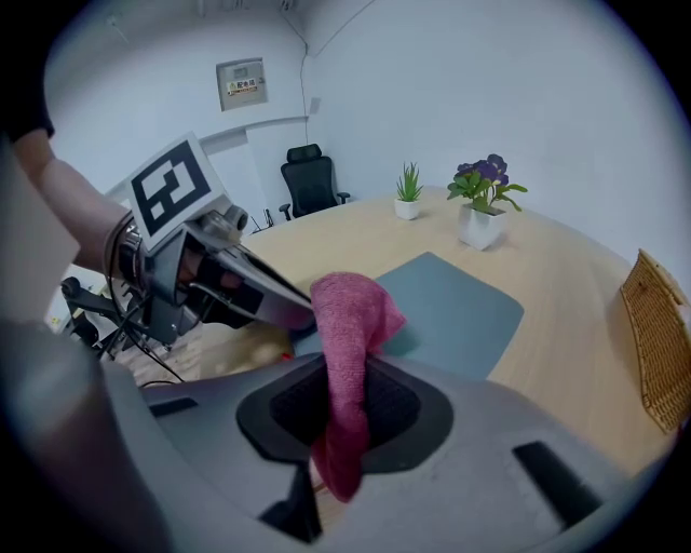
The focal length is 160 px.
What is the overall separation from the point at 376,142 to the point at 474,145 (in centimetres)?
72.9

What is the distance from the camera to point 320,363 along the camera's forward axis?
8.3cm

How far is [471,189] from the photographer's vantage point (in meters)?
0.199

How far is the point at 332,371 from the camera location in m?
0.081

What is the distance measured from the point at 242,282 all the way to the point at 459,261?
284 mm

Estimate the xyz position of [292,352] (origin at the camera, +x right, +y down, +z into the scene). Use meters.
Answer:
(-0.053, 0.081, 0.147)

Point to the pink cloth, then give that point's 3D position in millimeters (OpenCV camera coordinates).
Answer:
(352, 313), at (4, 26, 96)

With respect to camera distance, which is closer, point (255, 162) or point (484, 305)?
point (484, 305)

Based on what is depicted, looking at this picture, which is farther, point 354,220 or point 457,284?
point 354,220

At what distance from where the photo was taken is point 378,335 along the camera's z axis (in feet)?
0.371

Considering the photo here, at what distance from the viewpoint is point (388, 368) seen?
0.244ft

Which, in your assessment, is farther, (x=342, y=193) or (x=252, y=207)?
(x=252, y=207)

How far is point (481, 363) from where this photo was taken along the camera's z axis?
100mm

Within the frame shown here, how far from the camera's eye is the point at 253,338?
163mm

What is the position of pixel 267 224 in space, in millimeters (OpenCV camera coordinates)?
(-968, -585, 1844)

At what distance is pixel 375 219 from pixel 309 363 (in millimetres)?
388

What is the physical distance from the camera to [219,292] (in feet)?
0.333

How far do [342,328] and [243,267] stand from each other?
0.083 m
